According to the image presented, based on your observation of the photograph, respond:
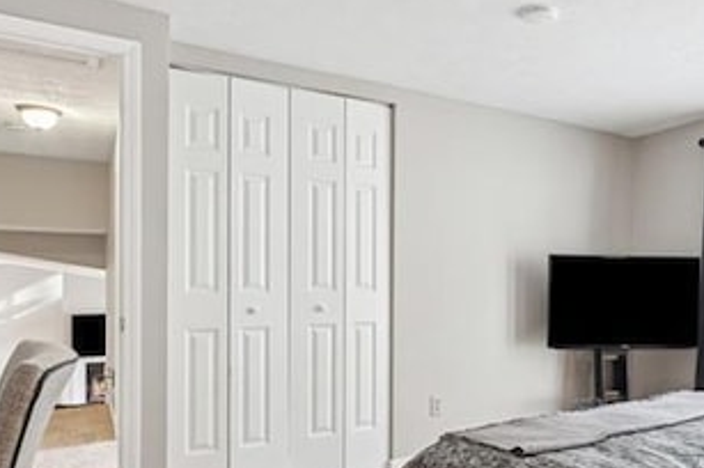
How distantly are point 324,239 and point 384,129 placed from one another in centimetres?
78

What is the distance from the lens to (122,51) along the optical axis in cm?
313

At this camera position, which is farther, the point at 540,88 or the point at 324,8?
the point at 540,88

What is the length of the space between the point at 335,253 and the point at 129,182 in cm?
119

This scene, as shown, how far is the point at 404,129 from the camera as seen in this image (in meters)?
4.07

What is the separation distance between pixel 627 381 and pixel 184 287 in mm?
3043

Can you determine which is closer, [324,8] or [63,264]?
[324,8]

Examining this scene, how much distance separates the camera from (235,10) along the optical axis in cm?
312

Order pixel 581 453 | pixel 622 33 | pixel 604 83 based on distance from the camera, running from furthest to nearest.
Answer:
pixel 604 83
pixel 622 33
pixel 581 453

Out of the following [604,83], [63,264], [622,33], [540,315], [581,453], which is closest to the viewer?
[581,453]

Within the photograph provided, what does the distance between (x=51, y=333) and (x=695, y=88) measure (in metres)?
8.20

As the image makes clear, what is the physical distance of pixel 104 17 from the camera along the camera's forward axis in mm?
3110

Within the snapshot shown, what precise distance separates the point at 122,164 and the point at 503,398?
2702 millimetres

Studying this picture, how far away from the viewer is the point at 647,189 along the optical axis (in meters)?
4.68

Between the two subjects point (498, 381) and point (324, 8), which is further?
point (498, 381)

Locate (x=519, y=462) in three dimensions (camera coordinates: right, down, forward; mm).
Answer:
(482, 657, 1751)

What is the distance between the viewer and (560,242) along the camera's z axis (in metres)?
4.54

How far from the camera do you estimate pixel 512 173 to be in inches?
173

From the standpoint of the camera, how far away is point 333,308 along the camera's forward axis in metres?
3.81

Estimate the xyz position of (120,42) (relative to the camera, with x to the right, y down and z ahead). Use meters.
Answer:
(-0.95, -0.79, 3.12)

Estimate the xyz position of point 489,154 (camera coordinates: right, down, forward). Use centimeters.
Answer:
(94, -52, 433)

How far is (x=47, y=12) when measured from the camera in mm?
3012

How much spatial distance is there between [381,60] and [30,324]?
7166 mm
